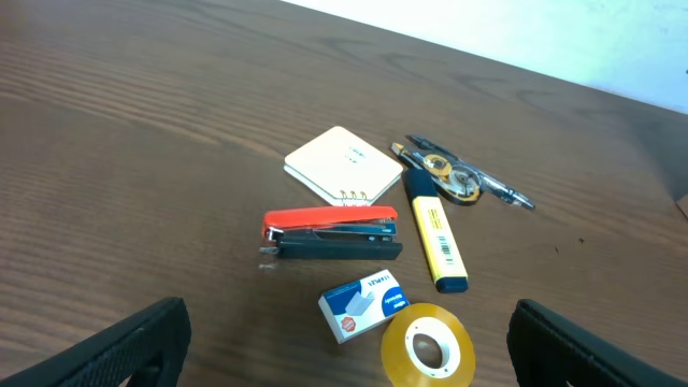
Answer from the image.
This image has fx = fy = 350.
If the camera were level and pointing due south, would the yellow highlighter at (449, 275) be toward the east or west? -> west
Is the yellow highlighter at (449, 275)'s pixel x-coordinate less than half the image width? -> no
